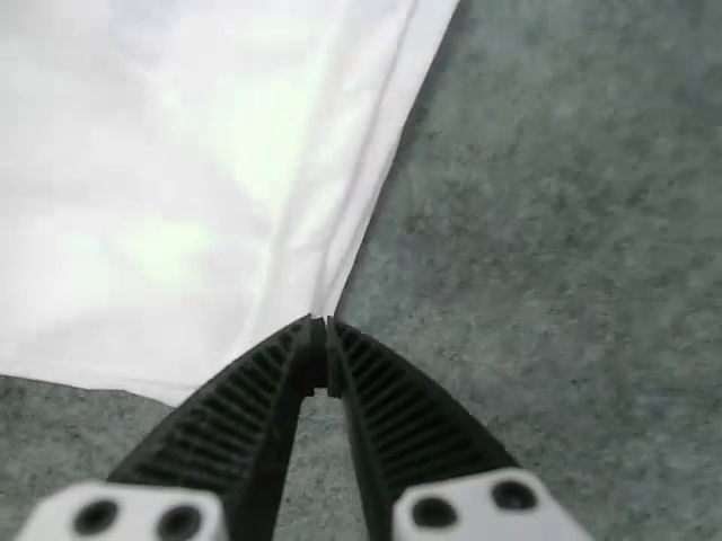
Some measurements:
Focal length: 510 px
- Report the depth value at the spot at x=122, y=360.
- The spot at x=122, y=360 sits about 169 millimeters away.
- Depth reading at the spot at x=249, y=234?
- Looks like 164 millimeters.
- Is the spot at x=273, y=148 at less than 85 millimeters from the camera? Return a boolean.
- False
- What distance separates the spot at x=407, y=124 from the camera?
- That's 159 millimeters.
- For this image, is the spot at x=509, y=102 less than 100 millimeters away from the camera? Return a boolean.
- False
